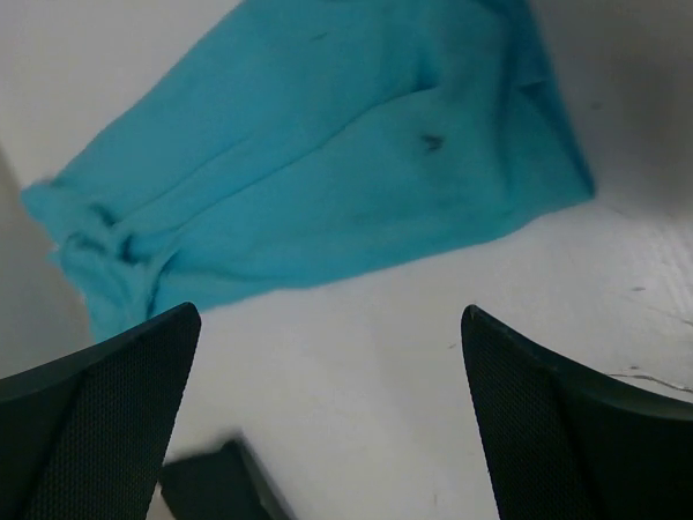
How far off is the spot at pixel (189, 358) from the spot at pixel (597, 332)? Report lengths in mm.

~199 millimeters

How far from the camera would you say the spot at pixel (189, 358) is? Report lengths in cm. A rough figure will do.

~15 centimeters

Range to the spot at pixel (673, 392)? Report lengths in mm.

~221 millimeters

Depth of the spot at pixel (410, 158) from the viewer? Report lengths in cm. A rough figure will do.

~25 centimeters

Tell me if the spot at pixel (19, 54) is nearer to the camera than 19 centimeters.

no

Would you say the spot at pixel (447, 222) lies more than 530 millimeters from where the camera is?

no

